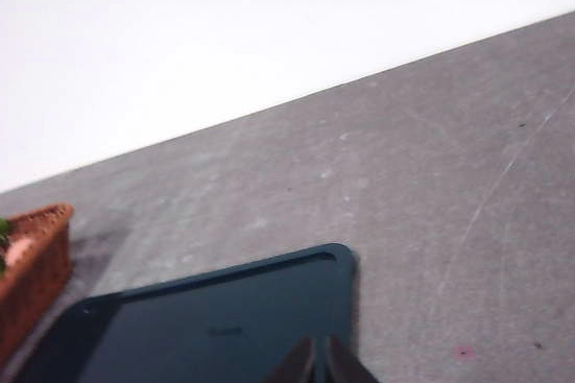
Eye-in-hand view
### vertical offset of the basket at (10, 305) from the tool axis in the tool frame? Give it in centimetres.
12.0 cm down

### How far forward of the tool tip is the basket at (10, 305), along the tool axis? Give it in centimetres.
approximately 23.6 cm

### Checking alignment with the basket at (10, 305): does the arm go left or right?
left

